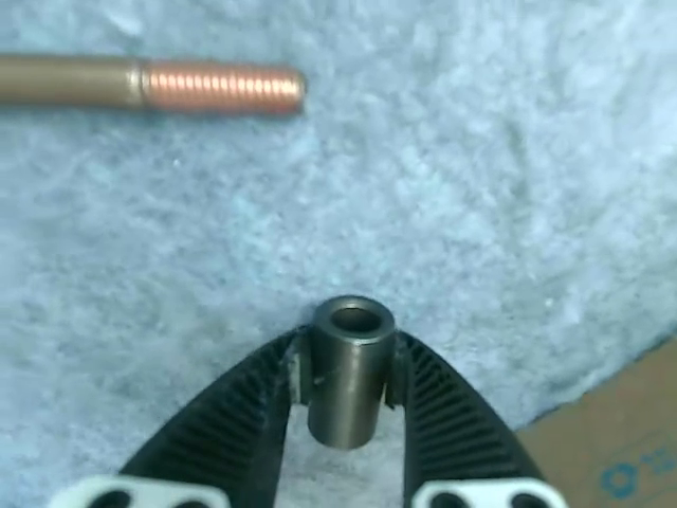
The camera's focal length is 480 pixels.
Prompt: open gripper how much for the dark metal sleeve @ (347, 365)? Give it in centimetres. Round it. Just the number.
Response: 2

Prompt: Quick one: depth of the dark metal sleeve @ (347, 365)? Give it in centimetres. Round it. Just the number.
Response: 10

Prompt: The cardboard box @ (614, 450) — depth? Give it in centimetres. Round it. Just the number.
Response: 11

